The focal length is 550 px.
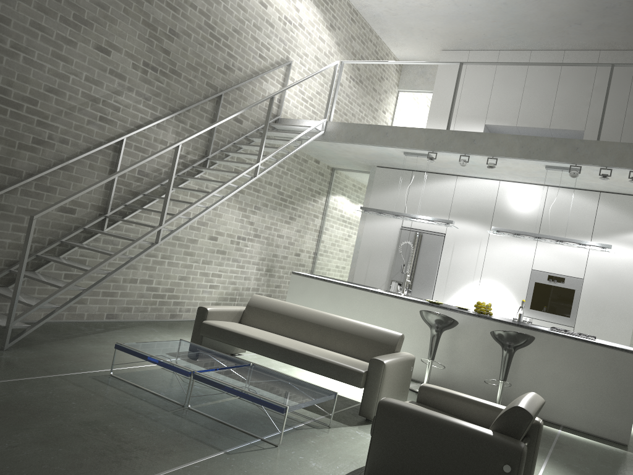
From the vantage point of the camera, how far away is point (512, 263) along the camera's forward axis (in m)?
8.25

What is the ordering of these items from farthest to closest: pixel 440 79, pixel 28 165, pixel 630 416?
pixel 440 79, pixel 630 416, pixel 28 165

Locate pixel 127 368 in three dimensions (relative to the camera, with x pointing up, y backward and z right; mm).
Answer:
(-1125, -4716, -1625)

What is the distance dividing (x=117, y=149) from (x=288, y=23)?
386 cm

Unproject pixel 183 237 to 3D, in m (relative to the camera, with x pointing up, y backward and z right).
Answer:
(0.00, -7.40, -1.79)

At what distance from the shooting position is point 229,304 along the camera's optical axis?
335 inches

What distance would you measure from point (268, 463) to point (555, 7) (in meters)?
8.63

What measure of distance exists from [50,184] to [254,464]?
381 cm

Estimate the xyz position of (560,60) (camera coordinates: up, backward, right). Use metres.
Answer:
(3.34, -10.32, 4.59)

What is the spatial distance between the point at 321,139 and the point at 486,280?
3318 millimetres

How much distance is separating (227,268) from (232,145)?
1841 mm

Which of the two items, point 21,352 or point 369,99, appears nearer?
point 21,352

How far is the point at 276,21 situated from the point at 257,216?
3006mm

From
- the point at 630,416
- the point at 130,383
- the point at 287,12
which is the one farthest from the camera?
the point at 287,12

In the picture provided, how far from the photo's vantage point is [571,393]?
19.6 ft

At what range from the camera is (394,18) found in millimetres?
10472

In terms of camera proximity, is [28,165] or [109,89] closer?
[28,165]

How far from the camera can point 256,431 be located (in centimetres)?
382

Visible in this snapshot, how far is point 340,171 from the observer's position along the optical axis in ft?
34.7

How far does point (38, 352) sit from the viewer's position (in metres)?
4.64

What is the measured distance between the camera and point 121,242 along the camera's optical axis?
6.50m

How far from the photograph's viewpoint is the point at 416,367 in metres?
6.81

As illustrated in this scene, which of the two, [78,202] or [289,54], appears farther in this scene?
[289,54]
